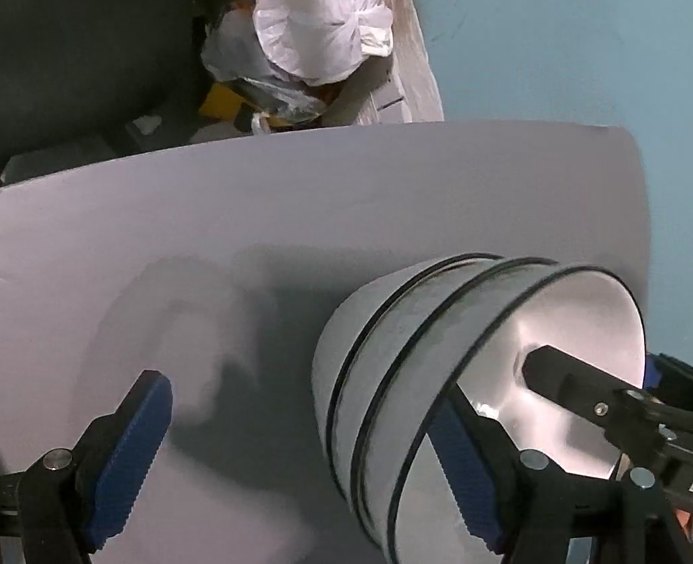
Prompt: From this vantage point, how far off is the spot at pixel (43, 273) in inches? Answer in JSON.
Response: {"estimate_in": 4.9}

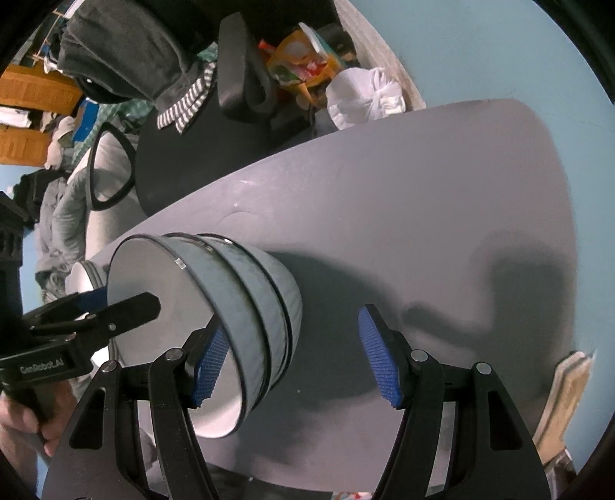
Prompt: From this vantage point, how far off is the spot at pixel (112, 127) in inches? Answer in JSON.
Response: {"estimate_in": 18.6}

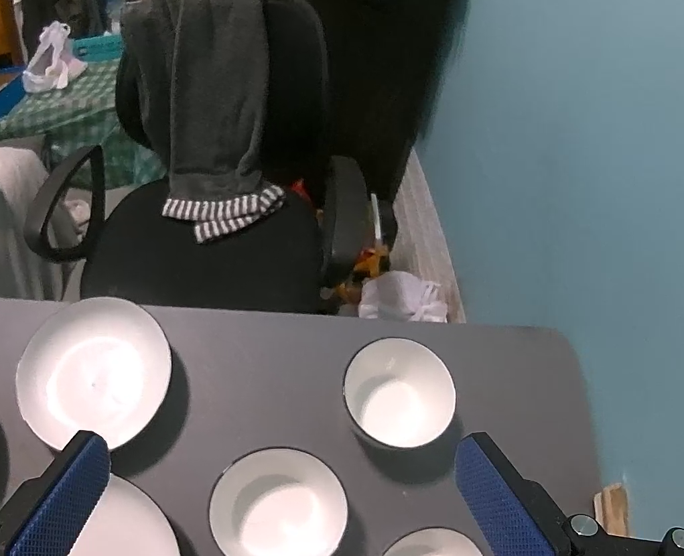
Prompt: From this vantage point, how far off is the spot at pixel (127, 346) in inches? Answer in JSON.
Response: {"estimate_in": 14.3}

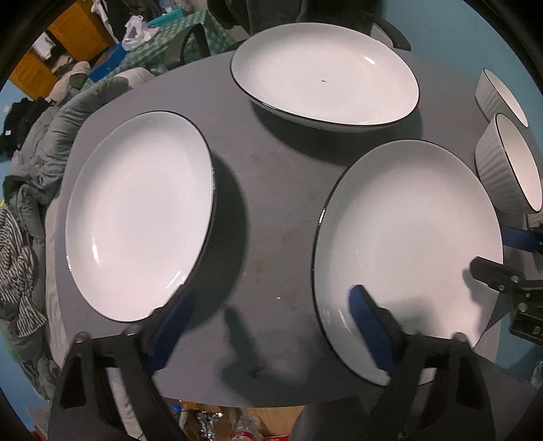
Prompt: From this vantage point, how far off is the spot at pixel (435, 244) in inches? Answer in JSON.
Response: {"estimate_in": 4.4}

